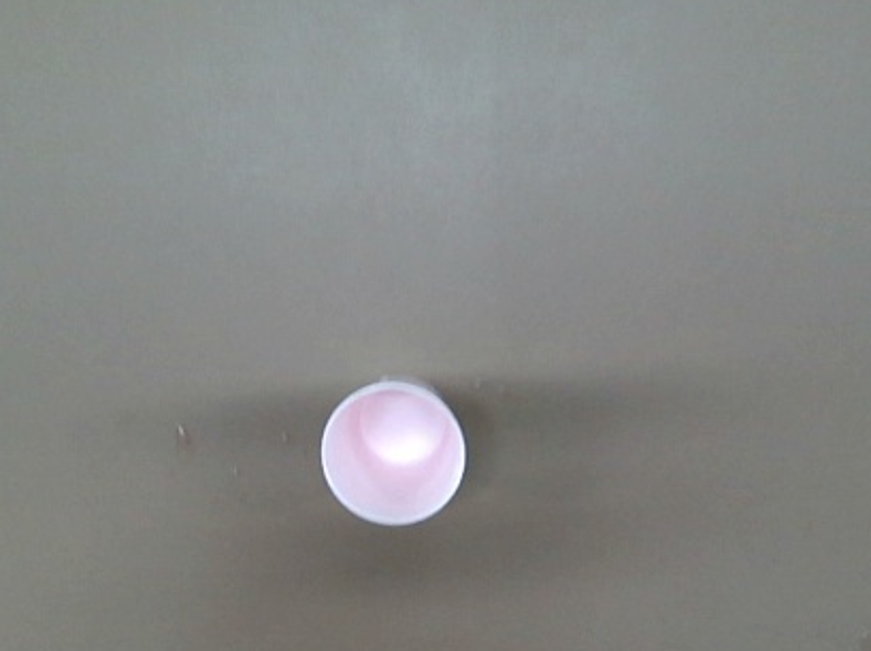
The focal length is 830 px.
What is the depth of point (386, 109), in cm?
47.4
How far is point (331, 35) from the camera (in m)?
0.465
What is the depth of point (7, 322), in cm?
50.3
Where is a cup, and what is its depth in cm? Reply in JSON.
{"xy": [392, 454], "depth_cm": 51.4}
